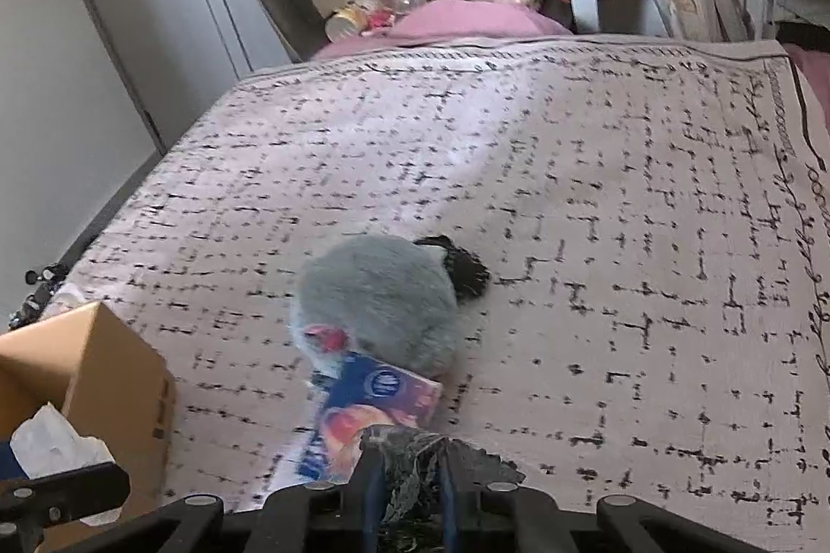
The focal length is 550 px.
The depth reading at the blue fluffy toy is 11.2 in.
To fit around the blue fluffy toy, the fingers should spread 3.7 in.
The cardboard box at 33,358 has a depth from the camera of 13.7 in.
